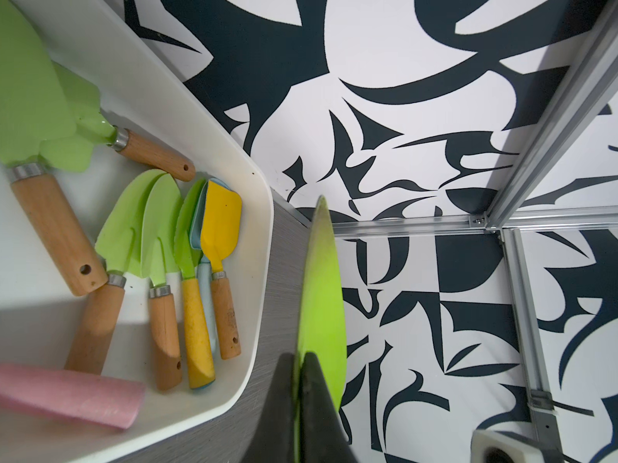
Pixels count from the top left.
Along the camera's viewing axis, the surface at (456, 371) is 58.6 cm out.
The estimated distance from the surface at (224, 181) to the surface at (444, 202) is 47.4 cm.
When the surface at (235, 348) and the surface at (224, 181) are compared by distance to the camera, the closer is the surface at (235, 348).
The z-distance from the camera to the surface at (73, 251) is 16.5 cm.
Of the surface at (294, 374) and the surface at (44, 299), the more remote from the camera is the surface at (44, 299).
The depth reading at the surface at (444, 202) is 57.9 cm.
